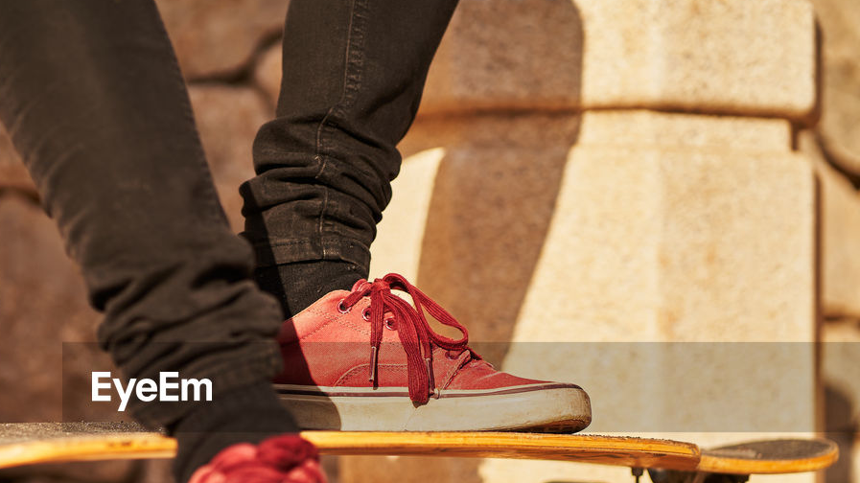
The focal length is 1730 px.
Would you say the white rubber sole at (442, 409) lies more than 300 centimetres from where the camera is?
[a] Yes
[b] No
b
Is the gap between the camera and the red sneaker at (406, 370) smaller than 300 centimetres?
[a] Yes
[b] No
a
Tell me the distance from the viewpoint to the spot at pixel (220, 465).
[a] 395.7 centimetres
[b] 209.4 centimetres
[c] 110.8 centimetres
c
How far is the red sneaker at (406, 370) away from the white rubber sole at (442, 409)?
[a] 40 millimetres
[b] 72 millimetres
a
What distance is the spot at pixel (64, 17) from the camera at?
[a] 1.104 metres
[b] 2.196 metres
a
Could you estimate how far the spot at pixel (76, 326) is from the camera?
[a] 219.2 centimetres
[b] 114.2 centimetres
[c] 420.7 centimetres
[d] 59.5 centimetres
a
